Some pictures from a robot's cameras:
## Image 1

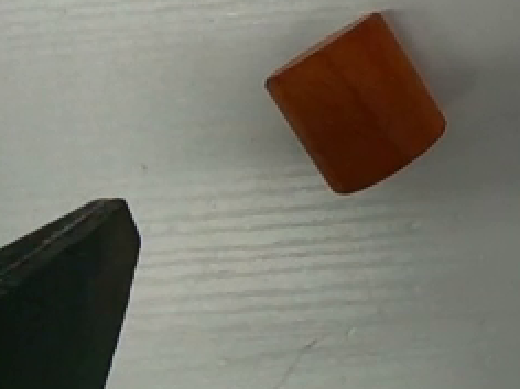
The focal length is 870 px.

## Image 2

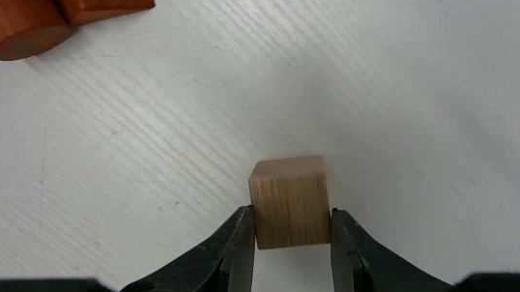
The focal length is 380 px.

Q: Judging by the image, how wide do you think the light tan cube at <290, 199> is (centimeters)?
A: 2.8 cm
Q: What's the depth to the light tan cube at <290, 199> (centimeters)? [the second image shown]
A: 14.3 cm
